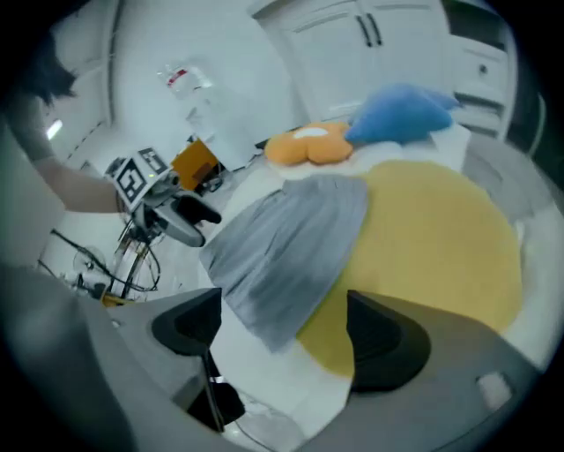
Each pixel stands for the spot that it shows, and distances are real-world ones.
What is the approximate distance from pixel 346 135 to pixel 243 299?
16.53 inches

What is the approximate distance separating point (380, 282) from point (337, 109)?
0.64m

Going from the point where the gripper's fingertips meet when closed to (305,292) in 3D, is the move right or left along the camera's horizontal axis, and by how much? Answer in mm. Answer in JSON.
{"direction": "right", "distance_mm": 34}

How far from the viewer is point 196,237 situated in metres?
0.18

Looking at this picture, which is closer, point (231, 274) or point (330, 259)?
point (330, 259)

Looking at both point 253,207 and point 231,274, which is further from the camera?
point 253,207

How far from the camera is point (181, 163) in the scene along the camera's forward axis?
105.8 cm

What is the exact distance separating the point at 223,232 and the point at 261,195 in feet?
0.49

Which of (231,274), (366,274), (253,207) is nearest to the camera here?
(366,274)

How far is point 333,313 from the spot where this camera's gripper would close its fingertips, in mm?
81

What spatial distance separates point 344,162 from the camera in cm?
30.6

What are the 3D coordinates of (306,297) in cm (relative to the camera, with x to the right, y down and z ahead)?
(2.8, 8.5, 14.8)

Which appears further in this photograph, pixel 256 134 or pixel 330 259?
pixel 256 134

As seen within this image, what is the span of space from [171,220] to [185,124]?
193.8 cm

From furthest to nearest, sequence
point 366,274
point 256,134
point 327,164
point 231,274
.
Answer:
point 256,134 → point 327,164 → point 231,274 → point 366,274

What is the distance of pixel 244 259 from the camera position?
206mm

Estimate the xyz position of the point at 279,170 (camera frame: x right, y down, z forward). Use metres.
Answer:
(-0.009, -0.174, 0.392)

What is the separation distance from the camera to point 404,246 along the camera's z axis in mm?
121

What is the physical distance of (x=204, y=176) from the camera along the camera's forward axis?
1237mm

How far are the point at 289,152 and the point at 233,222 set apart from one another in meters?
0.24

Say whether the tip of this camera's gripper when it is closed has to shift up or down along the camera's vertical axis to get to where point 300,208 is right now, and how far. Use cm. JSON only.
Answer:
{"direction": "up", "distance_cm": 8.3}

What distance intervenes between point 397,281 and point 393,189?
0.430 ft

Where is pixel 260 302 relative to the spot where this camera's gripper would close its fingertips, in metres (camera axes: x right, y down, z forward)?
(-0.022, 0.046, 0.055)

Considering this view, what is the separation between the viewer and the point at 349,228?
160 mm

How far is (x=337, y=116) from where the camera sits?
0.45 metres

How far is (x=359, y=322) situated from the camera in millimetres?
56

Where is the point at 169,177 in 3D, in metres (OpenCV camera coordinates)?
(-0.199, -0.089, 0.184)
